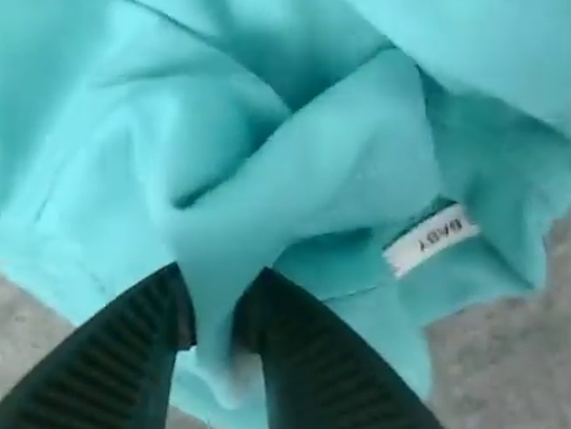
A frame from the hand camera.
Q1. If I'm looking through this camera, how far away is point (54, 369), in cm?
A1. approximately 9.1 centimeters

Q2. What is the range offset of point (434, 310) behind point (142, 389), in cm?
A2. approximately 6.1 centimeters

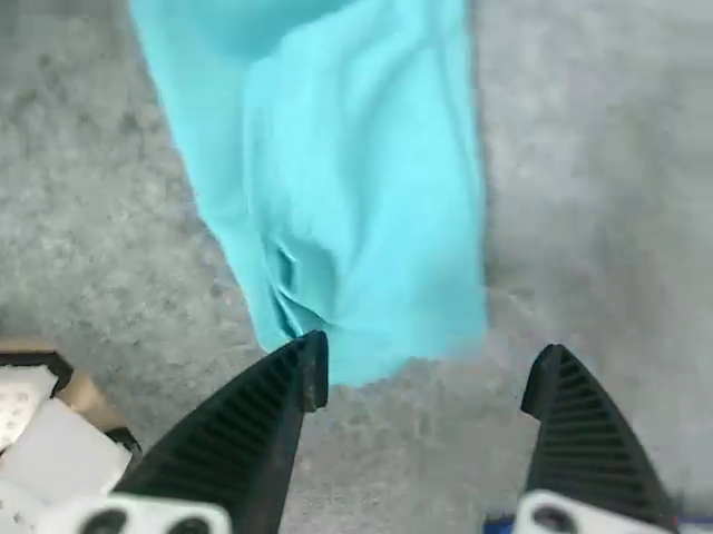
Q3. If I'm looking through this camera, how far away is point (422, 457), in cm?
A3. approximately 28.5 centimeters

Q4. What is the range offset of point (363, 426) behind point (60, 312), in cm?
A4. approximately 3.8 centimeters

